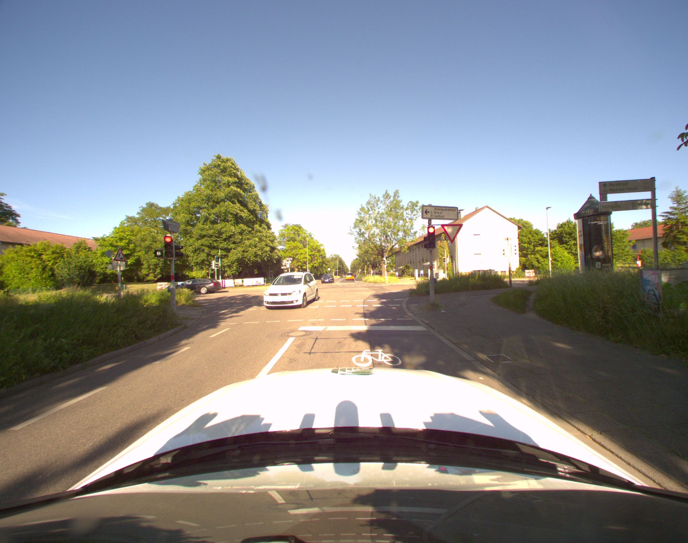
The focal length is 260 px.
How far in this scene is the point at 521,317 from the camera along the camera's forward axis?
716 centimetres

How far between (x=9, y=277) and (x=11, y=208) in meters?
36.8

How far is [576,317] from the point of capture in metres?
5.90

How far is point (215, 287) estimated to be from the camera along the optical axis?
24270 mm

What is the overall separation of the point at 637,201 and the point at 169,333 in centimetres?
1131

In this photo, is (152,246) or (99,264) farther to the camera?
(99,264)

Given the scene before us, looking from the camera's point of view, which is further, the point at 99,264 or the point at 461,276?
the point at 99,264

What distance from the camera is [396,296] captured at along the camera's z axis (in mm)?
14524

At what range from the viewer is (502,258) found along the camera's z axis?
3690 centimetres

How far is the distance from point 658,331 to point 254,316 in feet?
33.1

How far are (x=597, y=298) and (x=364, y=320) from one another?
560cm

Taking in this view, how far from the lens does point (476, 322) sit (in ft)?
23.1

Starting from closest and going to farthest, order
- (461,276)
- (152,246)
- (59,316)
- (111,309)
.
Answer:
(59,316), (111,309), (461,276), (152,246)

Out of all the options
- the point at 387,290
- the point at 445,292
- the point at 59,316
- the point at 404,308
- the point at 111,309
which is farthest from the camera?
the point at 387,290

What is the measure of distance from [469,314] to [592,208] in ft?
46.0

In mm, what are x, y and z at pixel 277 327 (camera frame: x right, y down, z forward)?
(-1997, 1587, 7169)

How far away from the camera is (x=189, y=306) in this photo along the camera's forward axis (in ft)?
43.7

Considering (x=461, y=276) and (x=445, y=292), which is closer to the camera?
(x=445, y=292)

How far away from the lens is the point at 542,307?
7.18 m

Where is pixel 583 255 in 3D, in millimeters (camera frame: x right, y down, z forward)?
(14525, -871, 15910)

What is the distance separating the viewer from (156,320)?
22.5 feet

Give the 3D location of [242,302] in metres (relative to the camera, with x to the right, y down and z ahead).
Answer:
(-6.00, 1.81, 14.54)

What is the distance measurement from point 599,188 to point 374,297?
1077cm
